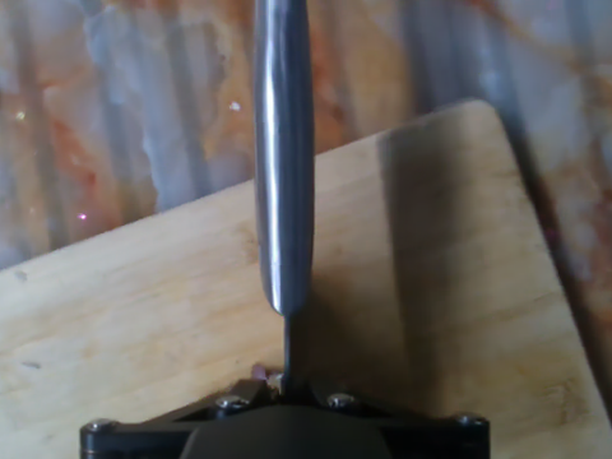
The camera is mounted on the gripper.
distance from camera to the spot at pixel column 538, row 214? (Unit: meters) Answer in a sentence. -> In this image, the depth of the spot at pixel column 538, row 214 is roughly 0.290 m.
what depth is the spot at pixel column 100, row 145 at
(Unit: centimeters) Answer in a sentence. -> In this image, the depth of the spot at pixel column 100, row 145 is roughly 30.1 cm.
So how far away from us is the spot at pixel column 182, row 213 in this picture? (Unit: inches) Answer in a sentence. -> The distance between the lens and the spot at pixel column 182, row 213 is 11.0 in.
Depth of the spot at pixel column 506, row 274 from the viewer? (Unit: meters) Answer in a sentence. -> The spot at pixel column 506, row 274 sits 0.274 m from the camera.
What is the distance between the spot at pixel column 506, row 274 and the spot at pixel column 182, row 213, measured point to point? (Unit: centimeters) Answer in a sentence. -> The distance from the spot at pixel column 506, row 274 to the spot at pixel column 182, row 213 is 15.7 cm.
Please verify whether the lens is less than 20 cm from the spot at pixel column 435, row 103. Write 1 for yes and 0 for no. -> 0
